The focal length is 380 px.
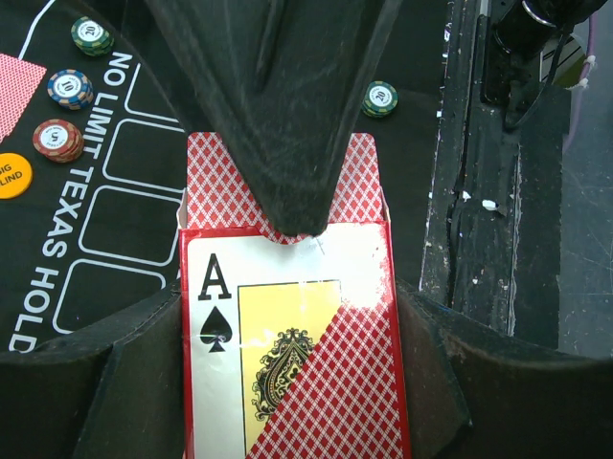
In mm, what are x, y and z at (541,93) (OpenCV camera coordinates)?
(306, -176, 468)

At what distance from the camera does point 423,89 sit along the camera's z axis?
452 millimetres

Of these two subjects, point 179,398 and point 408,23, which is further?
point 408,23

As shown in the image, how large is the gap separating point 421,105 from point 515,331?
274 millimetres

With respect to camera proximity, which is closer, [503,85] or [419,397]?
[419,397]

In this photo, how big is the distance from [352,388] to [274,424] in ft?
0.079

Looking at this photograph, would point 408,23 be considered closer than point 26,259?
No

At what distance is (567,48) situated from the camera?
0.489 metres

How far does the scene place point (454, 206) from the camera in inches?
16.70

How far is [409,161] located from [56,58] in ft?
1.359

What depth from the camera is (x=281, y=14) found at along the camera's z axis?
7.6 centimetres

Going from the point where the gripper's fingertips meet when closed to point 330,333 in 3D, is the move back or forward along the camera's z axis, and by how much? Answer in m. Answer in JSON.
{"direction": "back", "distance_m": 0.040}

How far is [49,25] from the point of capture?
424 mm

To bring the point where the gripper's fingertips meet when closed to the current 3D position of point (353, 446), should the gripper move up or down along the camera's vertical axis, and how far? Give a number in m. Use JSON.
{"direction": "down", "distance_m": 0.042}

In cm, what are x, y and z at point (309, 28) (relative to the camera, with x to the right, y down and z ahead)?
(0.2, -4.4, 7.9)

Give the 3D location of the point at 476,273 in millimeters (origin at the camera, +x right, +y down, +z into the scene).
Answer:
(193, 45, 407)

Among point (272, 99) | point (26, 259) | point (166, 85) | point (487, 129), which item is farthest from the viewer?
point (487, 129)

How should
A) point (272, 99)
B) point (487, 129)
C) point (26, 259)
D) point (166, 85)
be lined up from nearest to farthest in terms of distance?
1. point (272, 99)
2. point (166, 85)
3. point (26, 259)
4. point (487, 129)

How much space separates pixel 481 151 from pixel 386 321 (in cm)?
40.1

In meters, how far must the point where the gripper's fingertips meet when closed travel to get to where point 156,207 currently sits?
0.282

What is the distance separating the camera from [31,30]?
0.420m

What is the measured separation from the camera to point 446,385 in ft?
0.265

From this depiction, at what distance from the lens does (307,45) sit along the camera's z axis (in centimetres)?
8.0

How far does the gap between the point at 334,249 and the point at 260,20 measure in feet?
0.212

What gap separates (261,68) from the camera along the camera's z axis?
7.8 cm

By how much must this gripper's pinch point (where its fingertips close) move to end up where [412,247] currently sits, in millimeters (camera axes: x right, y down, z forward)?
(124, -2, 255)

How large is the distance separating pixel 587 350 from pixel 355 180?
423 mm
